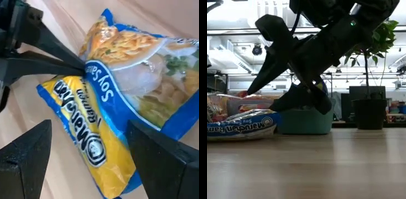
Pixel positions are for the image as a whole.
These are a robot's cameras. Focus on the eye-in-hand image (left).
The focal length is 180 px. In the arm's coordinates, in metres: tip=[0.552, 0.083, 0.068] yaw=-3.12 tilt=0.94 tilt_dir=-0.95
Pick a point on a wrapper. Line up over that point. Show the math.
Wrapper: pixel (138, 72)
Spot straight below the gripper: (113, 135)
Error right in the picture ≈ 0.025 m
Error up in the picture ≈ 0.040 m
Picture right, in the arm's axes = (cos(yaw), sin(yaw)) = (cos(-3.12), sin(-3.12)) = (-1.000, -0.022)
Picture up, in the arm's axes = (-sin(yaw), cos(yaw)) = (0.022, -1.000)
Move = error right × picture right + error up × picture up = 0.025 × (-1.000, -0.022) + 0.040 × (0.022, -1.000) = (-0.024, -0.041) m
Goal = tip + move = (0.552, 0.083) + (-0.024, -0.041) = (0.528, 0.042) m
Length of the move = √((-0.024)² + (-0.041)²) = 0.048 m
Lined up already (within 0.02 m)? 0.048 ≥ 0.02, so no
